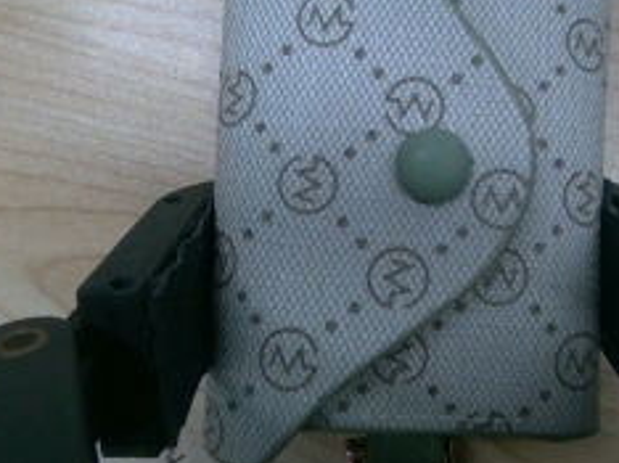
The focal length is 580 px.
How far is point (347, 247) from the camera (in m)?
0.08
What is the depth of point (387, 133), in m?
0.08
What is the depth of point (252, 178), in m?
0.08
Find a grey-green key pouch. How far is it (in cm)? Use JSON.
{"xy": [416, 17], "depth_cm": 7.8}
